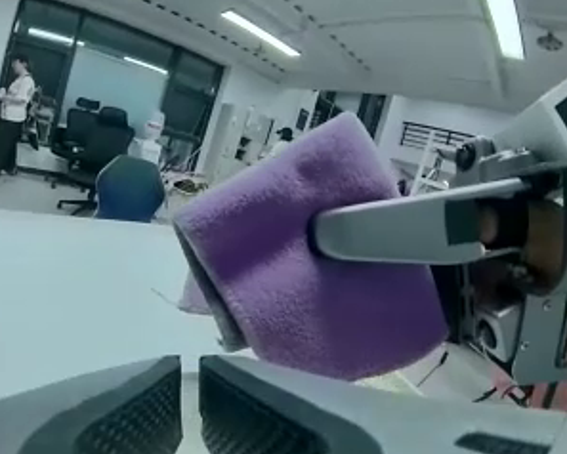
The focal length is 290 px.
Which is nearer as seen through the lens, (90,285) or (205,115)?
(90,285)

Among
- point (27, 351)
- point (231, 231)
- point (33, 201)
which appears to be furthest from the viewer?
point (33, 201)

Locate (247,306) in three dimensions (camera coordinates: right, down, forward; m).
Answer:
(-0.017, 0.041, 0.145)

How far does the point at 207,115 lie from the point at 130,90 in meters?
1.451

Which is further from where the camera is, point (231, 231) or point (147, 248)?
point (147, 248)

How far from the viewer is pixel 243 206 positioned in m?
0.139

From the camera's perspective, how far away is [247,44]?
171.17 inches

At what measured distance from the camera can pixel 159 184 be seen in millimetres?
1701

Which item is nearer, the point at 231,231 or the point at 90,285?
the point at 231,231

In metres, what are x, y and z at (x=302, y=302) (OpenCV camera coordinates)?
(0.011, 0.039, 0.151)

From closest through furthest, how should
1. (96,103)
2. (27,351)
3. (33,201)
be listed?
(27,351)
(33,201)
(96,103)

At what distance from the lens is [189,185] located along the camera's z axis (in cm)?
317.7

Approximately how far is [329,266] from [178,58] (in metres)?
5.202

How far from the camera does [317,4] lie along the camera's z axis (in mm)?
2820

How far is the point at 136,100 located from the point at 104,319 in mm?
4661

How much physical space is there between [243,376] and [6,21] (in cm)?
477.5

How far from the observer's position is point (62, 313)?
269mm

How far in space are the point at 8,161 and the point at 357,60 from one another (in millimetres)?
4969

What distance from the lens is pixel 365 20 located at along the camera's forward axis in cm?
289.4

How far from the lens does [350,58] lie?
13.022 feet

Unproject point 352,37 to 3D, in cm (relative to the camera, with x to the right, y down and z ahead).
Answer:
(98.7, -235.3, 337.0)

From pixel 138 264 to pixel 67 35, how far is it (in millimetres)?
4574

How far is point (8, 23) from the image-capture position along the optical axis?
2.094 meters
